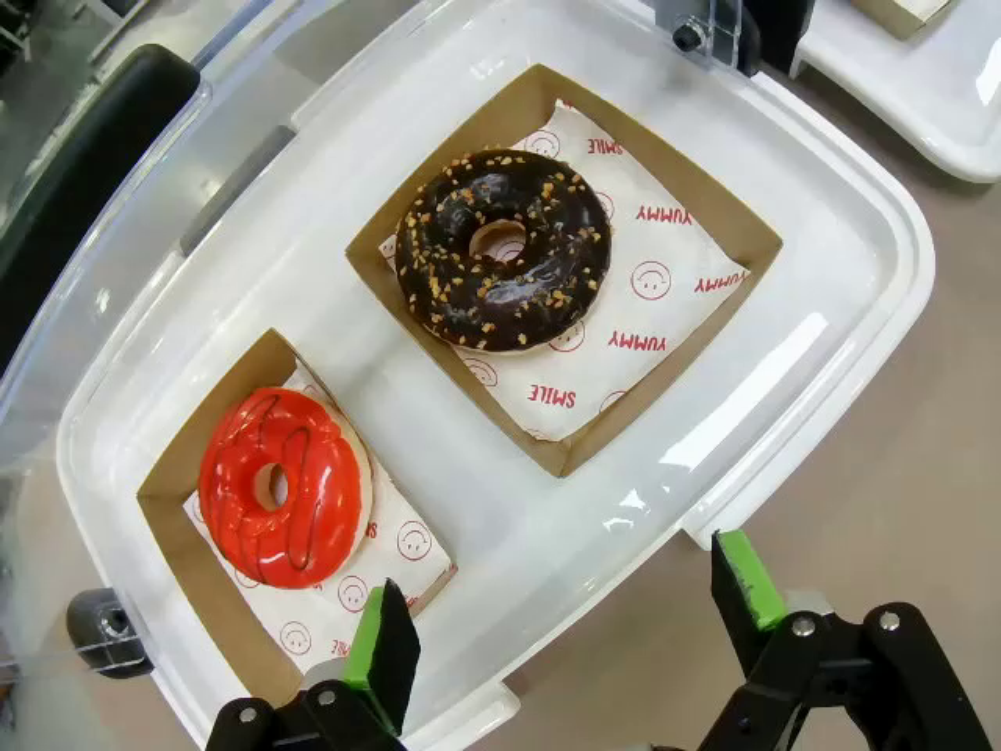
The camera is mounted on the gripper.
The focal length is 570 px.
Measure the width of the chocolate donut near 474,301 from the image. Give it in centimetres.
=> 8.7
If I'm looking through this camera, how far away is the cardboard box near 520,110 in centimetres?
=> 24.1
